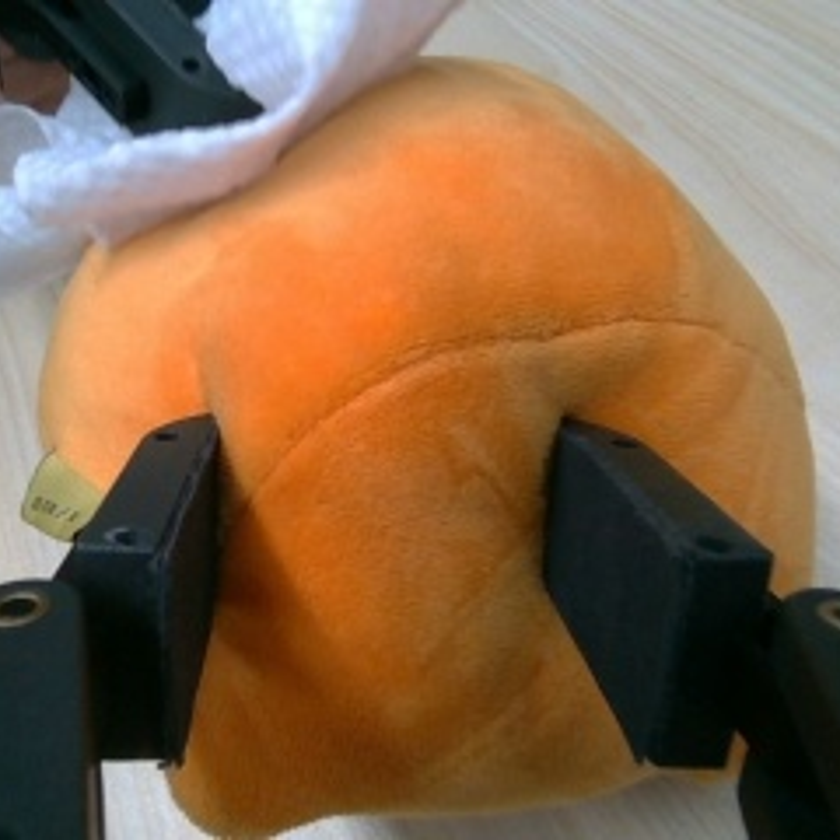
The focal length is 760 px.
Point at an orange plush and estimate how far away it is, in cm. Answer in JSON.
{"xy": [463, 285], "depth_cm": 10.0}
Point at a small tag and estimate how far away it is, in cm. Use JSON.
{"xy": [61, 502], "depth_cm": 12.3}
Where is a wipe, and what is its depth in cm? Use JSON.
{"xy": [68, 183], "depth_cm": 12.1}
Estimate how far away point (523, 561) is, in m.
0.094
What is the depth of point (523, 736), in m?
0.095
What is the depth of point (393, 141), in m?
0.112
